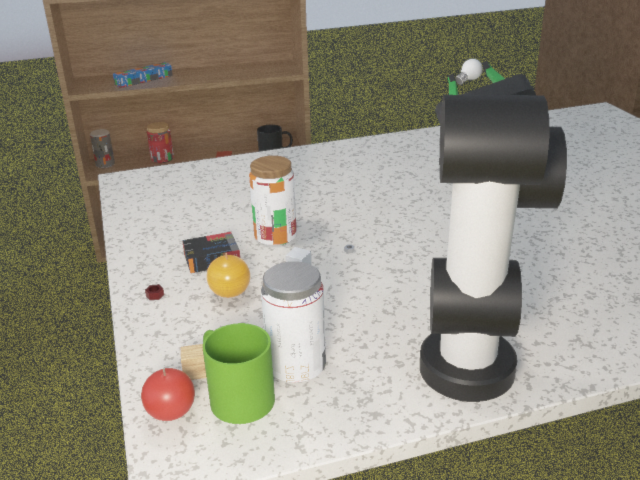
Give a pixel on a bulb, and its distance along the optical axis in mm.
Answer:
(469, 71), 1074 mm

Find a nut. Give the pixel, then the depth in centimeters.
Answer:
(154, 292), 115.5 centimeters

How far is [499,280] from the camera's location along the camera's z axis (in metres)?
0.873

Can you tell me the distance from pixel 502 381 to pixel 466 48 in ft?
14.113

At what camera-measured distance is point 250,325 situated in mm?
934

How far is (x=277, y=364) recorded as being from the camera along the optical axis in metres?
0.964

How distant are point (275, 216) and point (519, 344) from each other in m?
0.468

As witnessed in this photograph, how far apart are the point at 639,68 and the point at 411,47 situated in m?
3.027

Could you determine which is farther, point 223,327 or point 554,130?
point 223,327

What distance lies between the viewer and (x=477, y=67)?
1.073 metres

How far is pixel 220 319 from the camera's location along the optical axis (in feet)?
3.640

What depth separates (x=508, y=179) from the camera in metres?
0.774

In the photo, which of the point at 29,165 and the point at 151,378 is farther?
the point at 29,165

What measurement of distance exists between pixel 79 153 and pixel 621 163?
5.429 feet

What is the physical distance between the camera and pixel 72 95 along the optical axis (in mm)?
2287

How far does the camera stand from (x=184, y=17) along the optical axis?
7.978 ft

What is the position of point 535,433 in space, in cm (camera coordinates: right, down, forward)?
(53.4, 47.9, 180.2)

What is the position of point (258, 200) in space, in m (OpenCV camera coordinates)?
(-0.106, -0.068, 1.258)

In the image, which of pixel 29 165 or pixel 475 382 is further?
pixel 29 165
